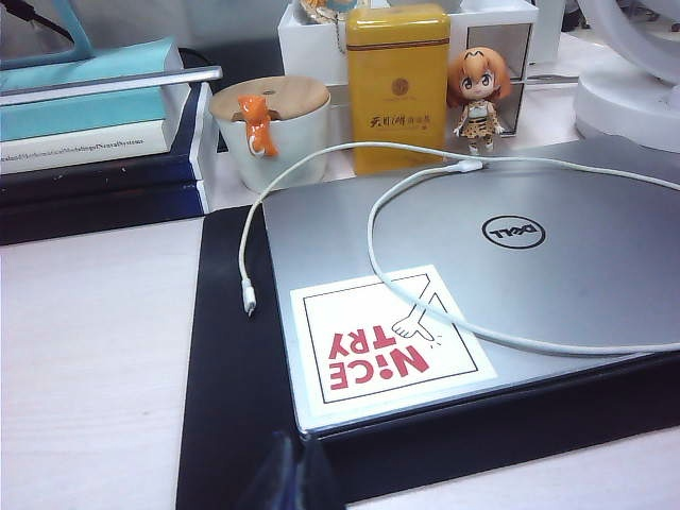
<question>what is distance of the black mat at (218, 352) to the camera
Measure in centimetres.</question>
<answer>28.9 cm</answer>
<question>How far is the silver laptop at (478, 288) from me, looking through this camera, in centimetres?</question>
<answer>28.8 cm</answer>
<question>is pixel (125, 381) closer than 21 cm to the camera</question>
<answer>No</answer>
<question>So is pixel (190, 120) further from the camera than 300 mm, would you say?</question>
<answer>Yes</answer>
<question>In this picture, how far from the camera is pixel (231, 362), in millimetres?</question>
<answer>282 mm</answer>
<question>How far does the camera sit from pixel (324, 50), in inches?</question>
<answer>18.0 in</answer>
